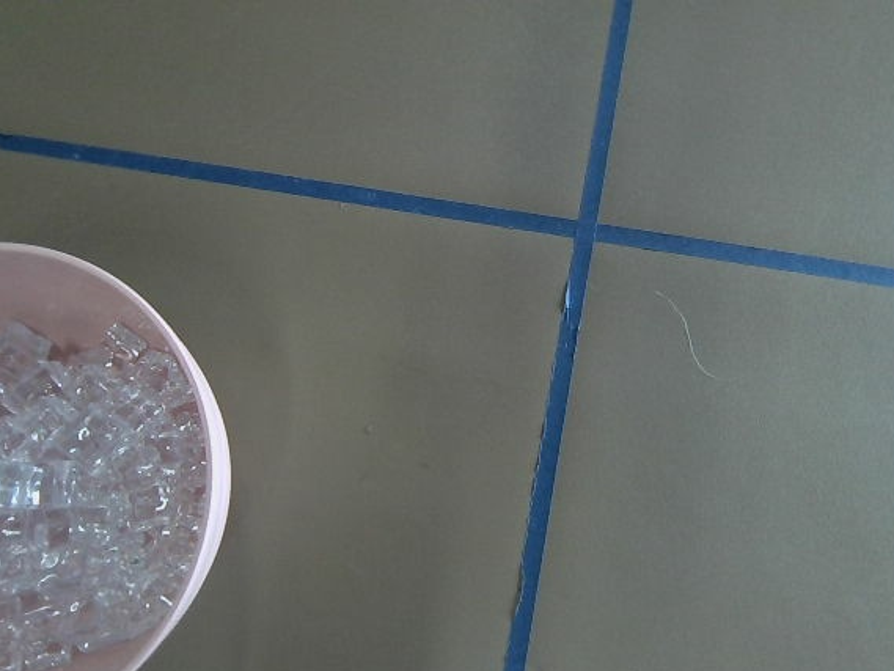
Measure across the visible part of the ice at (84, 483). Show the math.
Real size ~ 14.3 cm
Edges: (84, 349), (84, 651)
Size in pixels = 651 - 349 = 302 px
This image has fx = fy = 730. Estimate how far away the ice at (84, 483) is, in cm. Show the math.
Depth = focal length * real size / size in pixels = 730 * 14.3 / 302 = 34.6 cm
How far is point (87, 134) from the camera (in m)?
0.413
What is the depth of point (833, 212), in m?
0.390
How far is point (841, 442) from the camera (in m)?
0.373
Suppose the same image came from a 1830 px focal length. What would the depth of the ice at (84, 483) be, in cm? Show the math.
Depth = focal length * real size / size in pixels = 1830 * 14.3 / 302 = 86.7 cm
